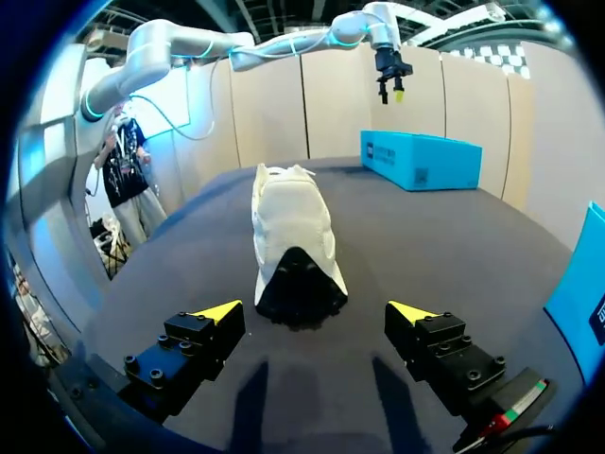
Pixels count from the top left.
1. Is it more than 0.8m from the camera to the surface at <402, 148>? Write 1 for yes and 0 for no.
0
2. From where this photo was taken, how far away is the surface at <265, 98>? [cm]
That's 143.2cm.
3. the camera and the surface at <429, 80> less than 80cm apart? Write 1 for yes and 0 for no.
0
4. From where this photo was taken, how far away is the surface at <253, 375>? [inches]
Approximately 4.8in.
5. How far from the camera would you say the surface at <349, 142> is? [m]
Around 1.665m.
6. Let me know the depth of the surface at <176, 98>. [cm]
That's 121.6cm.
